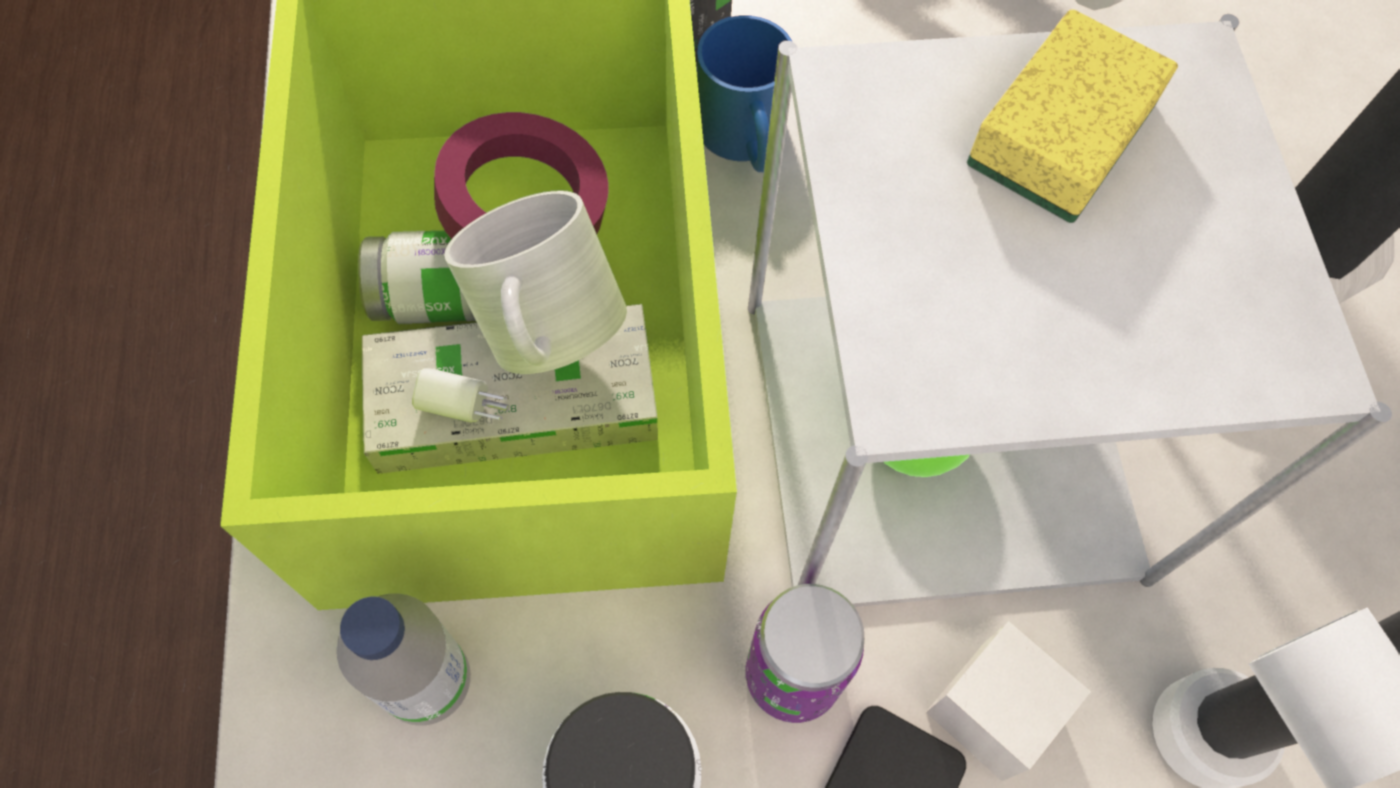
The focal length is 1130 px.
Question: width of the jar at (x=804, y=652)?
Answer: Around 58 mm.

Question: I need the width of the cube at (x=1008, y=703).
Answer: Around 62 mm.

